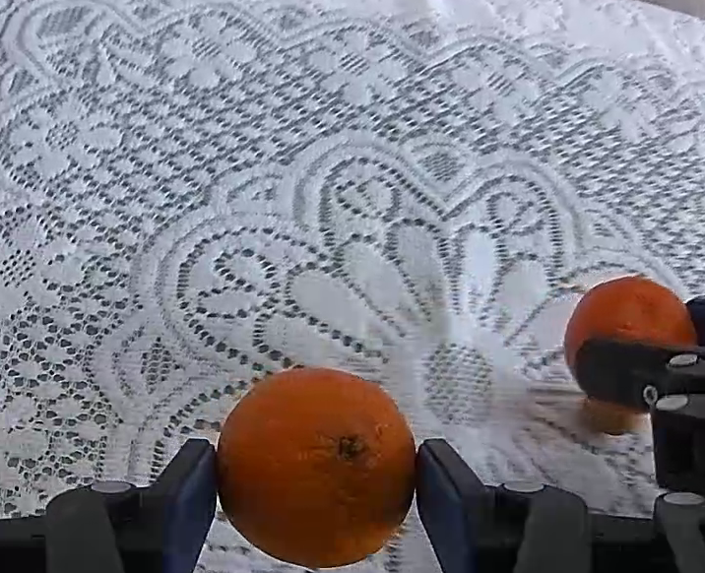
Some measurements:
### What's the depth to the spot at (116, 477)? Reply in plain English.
Estimated at 0.236 m.

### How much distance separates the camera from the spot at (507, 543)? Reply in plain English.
Estimated at 0.102 m.

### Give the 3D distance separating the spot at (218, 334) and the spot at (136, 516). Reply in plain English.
Close to 0.167 m.

